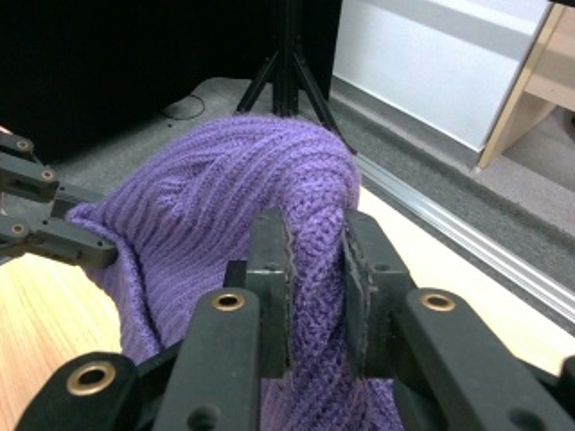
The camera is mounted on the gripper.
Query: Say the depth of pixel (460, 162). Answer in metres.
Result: 1.46m.
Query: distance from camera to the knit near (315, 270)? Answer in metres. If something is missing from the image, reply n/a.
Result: 0.09m.
